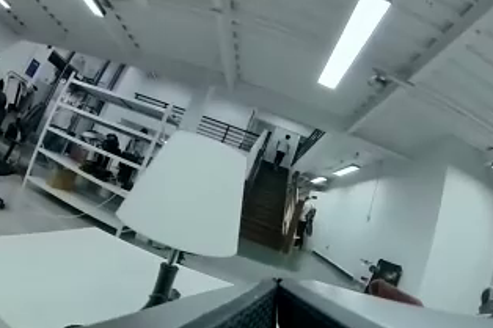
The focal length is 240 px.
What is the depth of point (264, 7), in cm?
207.8
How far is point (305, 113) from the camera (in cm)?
366.5
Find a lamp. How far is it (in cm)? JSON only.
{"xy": [186, 201], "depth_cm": 33.2}
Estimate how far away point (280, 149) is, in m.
5.541
